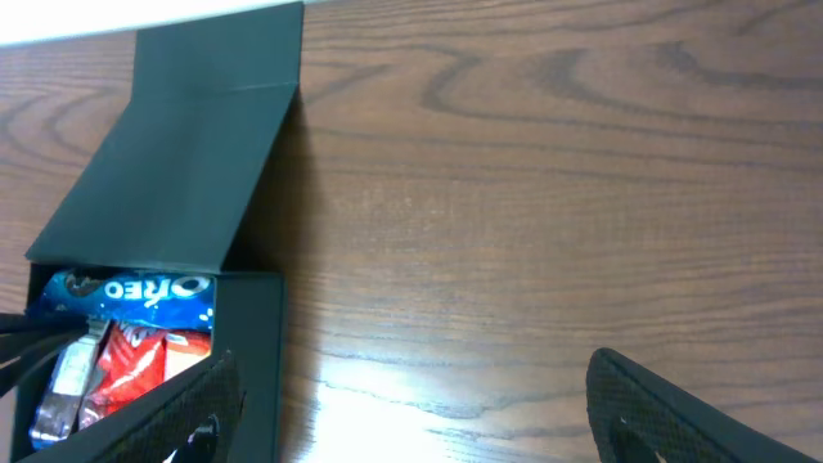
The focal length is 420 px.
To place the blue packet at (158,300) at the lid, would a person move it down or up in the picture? up
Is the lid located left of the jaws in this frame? Yes.
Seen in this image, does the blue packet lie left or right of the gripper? left
